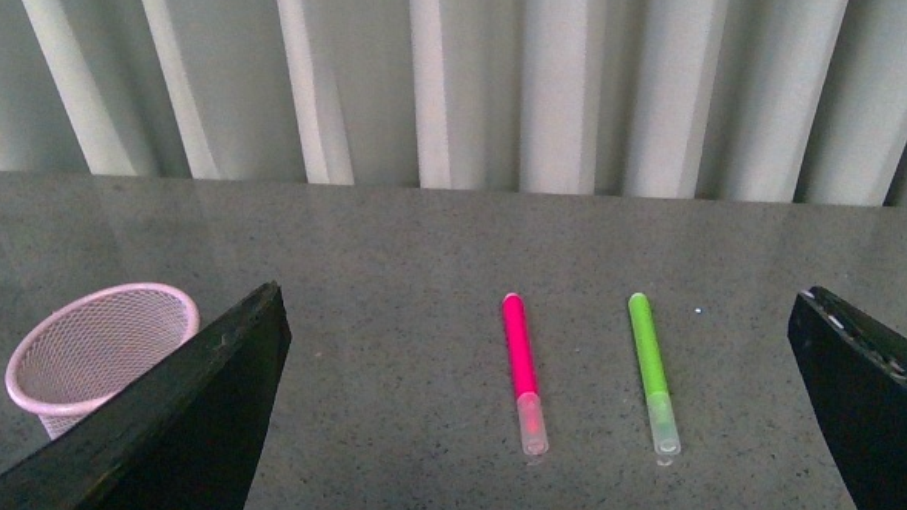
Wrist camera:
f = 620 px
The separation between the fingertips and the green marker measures 37.2 centimetres.
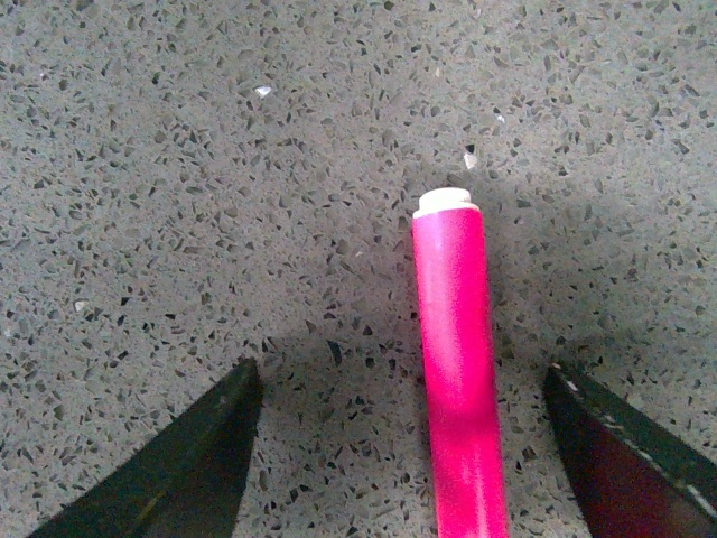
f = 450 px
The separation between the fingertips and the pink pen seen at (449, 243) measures 3.2 centimetres.
